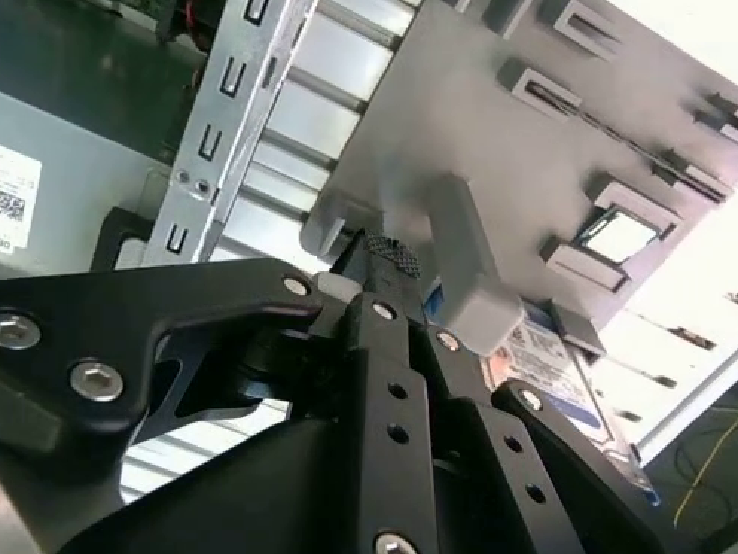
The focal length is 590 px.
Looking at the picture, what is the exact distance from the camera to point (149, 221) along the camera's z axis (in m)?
0.210

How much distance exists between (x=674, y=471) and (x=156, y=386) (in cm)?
189.3

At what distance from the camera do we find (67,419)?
66mm

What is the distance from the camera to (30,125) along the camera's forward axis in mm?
195

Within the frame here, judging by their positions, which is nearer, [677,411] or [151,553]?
[151,553]

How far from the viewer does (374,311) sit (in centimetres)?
12.2

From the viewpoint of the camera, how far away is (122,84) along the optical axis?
0.241 meters

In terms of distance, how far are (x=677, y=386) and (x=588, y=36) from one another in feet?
0.921

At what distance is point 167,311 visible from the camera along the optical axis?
0.090 metres

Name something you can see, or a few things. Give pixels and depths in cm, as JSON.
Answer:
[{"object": "disk", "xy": [551, 361], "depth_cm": 34.7}]

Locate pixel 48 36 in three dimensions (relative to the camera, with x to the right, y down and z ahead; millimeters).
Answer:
(-136, -102, 244)

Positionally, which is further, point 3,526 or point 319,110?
point 319,110

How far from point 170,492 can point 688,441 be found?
1.833 metres

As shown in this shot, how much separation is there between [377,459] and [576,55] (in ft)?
1.017

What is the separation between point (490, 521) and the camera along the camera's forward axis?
8.5 centimetres

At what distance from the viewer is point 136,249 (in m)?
0.206

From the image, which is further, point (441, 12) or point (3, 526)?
point (441, 12)

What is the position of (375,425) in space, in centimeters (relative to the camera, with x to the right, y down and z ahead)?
(0.1, 2.2, 8.5)
